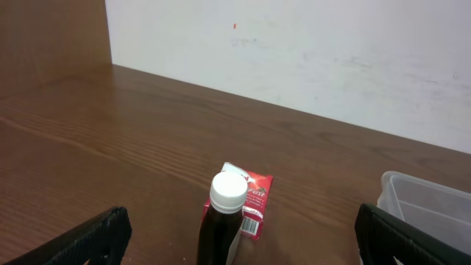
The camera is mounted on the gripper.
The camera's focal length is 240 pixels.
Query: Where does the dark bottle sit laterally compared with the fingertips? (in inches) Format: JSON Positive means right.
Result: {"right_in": -0.6}
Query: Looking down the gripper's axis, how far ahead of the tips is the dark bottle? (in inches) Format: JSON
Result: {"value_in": 2.8}
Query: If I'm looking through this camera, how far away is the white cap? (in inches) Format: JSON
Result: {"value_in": 7.3}
